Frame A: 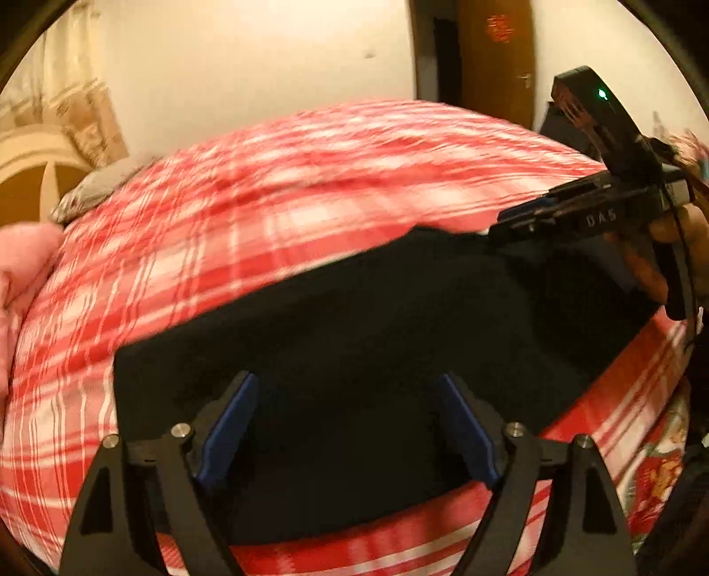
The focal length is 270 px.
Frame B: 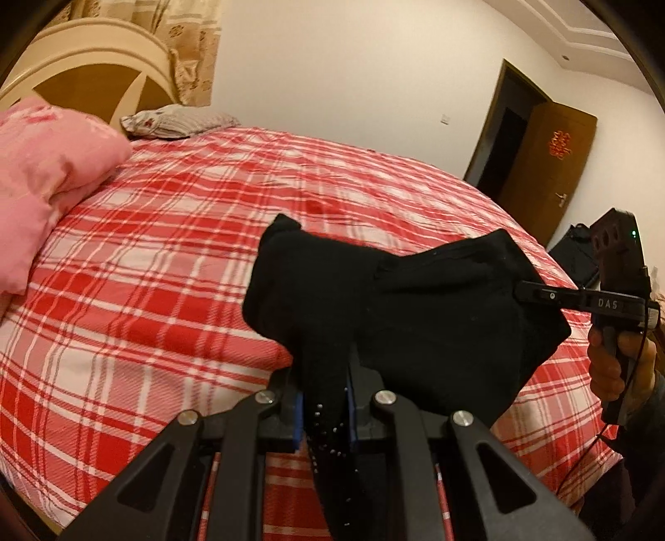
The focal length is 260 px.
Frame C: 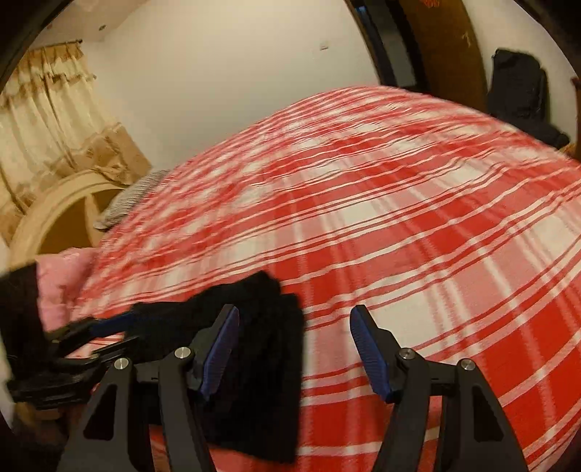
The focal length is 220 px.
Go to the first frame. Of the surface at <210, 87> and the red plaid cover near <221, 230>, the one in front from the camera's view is the red plaid cover near <221, 230>.
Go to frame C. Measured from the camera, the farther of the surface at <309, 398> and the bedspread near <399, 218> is the bedspread near <399, 218>.
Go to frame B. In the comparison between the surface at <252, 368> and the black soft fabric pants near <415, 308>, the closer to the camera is the black soft fabric pants near <415, 308>.
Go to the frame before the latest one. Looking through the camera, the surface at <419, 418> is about 6.6 centimetres away.
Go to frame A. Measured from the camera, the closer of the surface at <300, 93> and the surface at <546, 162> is the surface at <546, 162>.
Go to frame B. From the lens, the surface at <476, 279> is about 16.7 centimetres away.
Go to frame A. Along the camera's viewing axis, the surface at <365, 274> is 17.7 centimetres out.
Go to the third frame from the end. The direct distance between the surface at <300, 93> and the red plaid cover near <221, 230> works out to 214.2 centimetres.
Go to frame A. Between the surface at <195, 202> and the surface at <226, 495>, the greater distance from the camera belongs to the surface at <195, 202>.
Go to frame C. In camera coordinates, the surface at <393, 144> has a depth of 37.7 centimetres.
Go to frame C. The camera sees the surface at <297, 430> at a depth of 11.9 centimetres.
